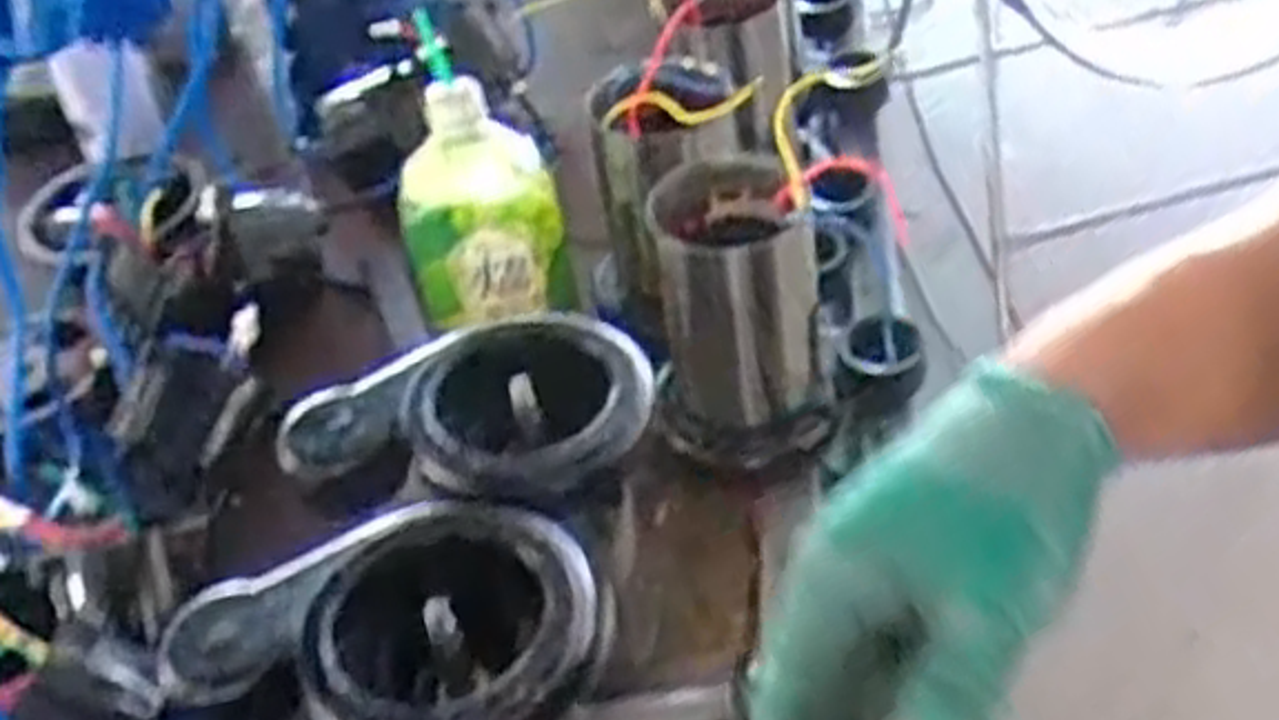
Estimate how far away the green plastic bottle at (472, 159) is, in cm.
83.3
